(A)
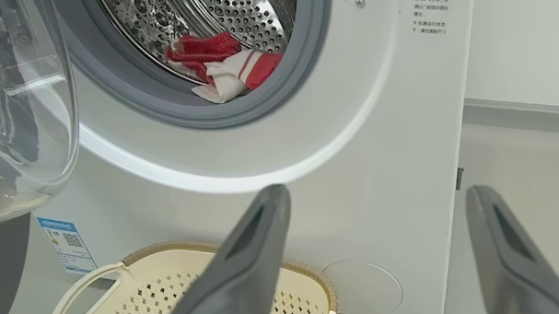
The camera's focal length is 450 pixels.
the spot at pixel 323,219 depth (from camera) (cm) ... 50.0
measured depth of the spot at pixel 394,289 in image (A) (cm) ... 52.6
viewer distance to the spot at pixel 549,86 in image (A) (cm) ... 89.9
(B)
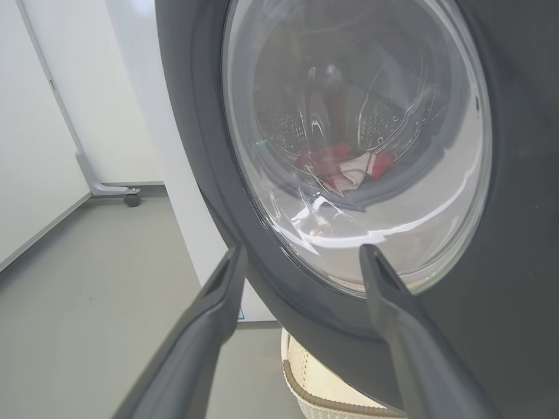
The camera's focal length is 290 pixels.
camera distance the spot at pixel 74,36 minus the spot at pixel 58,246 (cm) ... -13.4
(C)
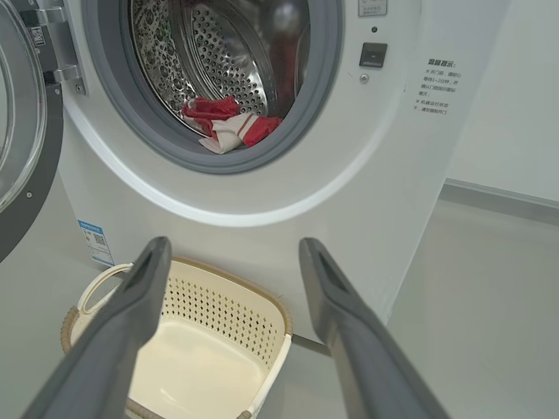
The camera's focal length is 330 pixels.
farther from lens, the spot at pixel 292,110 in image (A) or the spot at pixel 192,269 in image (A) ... spot at pixel 192,269 in image (A)
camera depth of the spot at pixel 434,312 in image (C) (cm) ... 65.8
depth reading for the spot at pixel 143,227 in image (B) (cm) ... 103.1
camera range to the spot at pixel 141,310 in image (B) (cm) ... 70.7
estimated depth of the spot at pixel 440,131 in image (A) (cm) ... 39.3
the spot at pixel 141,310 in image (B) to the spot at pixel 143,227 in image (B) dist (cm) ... 39.4
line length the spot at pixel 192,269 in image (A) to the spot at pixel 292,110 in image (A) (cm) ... 25.6
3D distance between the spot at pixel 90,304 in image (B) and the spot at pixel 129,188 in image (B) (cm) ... 55.5
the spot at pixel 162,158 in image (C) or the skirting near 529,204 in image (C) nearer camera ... spot at pixel 162,158 in image (C)
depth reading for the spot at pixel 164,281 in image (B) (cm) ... 78.5
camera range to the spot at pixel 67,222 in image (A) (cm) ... 65.5
